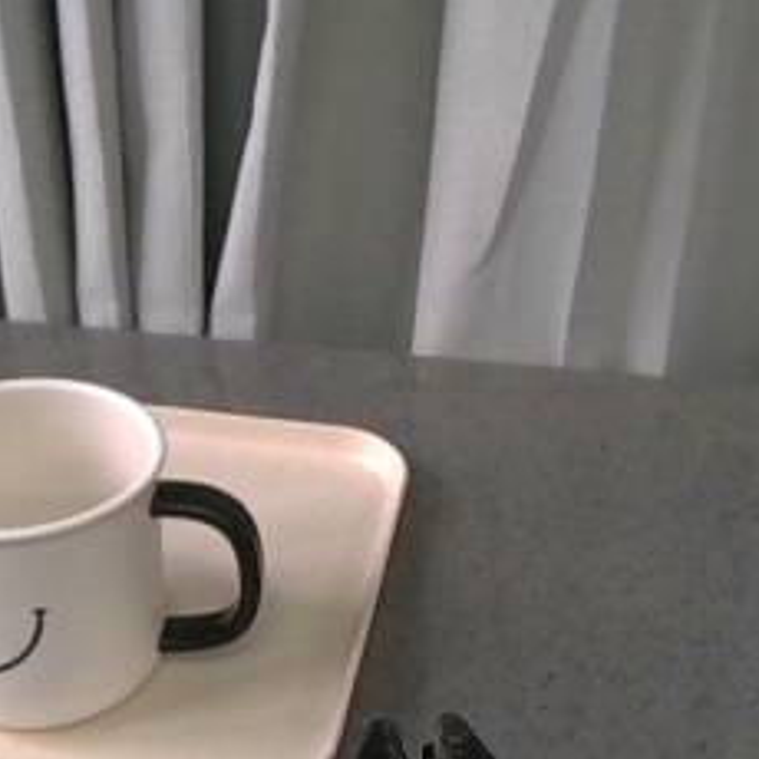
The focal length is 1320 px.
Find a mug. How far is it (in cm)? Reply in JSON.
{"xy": [21, 493], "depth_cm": 47.6}
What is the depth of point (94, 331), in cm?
69.1
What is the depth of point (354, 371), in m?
0.654
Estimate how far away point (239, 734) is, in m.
0.437
